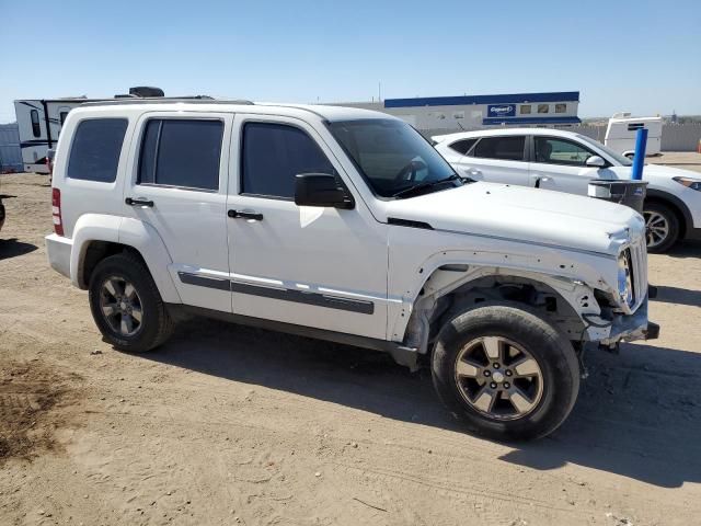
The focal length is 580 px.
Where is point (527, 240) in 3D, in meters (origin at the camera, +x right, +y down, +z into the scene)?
(1.05, -0.13, 3.43)

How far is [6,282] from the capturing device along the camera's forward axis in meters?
7.62

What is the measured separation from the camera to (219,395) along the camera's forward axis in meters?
4.39

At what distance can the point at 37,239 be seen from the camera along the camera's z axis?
34.8 feet

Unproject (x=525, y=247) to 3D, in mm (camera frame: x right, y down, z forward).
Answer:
(1034, -94, 3438)

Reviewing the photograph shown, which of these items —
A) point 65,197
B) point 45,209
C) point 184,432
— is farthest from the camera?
point 45,209

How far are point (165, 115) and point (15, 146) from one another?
29379mm

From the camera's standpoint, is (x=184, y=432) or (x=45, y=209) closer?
(x=184, y=432)

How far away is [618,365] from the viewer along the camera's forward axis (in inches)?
187

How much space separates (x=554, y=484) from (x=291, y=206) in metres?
2.41

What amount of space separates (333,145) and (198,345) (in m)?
2.46

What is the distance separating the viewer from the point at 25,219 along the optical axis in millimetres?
12789

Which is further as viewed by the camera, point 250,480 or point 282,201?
point 282,201

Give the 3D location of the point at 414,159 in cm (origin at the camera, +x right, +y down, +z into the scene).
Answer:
(51, -82, 459)

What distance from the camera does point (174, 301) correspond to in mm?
4793

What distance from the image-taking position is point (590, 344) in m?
5.02

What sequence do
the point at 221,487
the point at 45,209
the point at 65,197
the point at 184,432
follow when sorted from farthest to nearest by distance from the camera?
1. the point at 45,209
2. the point at 65,197
3. the point at 184,432
4. the point at 221,487

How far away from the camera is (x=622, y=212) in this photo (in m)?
4.12

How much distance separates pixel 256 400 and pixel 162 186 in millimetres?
1855

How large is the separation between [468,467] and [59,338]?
411 centimetres

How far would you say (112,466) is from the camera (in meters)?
3.48

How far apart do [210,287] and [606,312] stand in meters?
2.84

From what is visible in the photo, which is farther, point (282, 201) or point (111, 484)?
point (282, 201)
